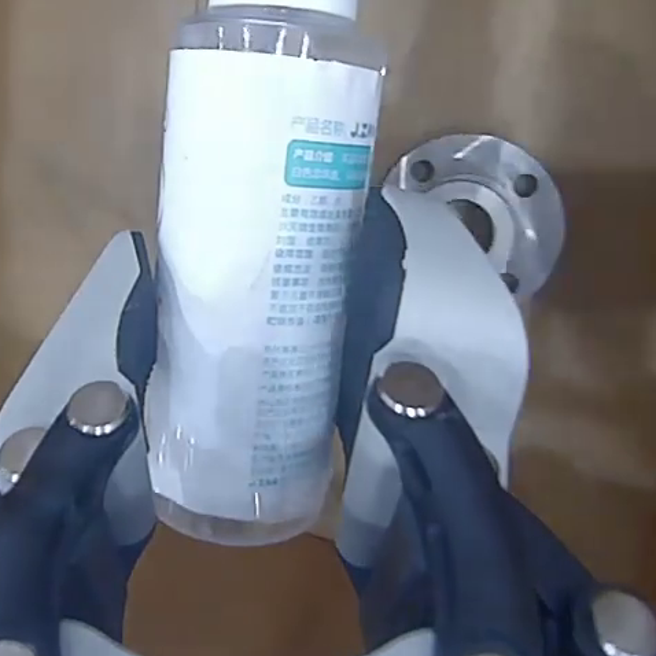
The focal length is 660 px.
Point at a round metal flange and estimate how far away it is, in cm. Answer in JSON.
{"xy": [502, 195], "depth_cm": 19.2}
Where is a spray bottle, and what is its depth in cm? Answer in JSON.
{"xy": [277, 84], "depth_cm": 9.8}
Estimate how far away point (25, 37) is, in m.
0.255
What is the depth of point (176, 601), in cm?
20.4
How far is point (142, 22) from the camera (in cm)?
23.7
